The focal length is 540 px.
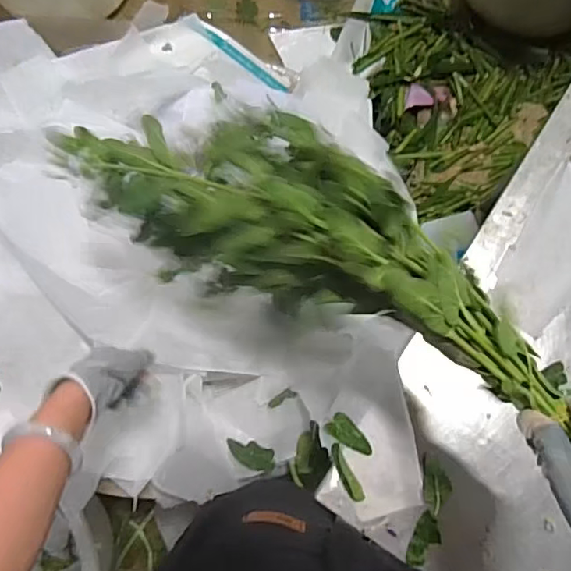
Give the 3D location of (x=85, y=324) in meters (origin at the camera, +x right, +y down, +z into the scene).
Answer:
(-0.270, 0.052, 0.742)

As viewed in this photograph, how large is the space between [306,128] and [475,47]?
1.336 m

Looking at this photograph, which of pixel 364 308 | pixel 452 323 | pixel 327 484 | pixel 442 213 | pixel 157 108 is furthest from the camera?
pixel 442 213

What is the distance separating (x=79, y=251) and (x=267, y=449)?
36.4 cm

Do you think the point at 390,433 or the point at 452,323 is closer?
the point at 452,323

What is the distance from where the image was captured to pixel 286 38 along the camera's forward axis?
1.649 meters

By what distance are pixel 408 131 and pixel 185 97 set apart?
0.805 m

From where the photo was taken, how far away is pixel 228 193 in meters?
0.486

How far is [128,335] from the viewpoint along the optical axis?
0.739m

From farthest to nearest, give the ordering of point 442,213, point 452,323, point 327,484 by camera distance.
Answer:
point 442,213
point 327,484
point 452,323

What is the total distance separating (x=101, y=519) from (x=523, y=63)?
1.662 m

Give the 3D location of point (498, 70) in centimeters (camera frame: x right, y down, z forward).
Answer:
(63.4, -63.9, 156.5)

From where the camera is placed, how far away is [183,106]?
96.1 centimetres

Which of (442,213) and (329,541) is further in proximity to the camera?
(442,213)

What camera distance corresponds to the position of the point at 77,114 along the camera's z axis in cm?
75.9

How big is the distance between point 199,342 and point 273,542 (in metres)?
0.346

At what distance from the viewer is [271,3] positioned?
5.589 ft

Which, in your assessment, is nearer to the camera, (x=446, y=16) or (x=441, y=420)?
(x=441, y=420)

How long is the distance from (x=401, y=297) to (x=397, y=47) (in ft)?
4.624

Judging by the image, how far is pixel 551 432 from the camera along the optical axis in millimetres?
361

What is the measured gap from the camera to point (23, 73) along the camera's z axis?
33.28 inches

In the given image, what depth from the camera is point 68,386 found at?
1.677 ft

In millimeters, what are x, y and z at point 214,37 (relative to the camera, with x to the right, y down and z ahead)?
(-127, -441, 951)
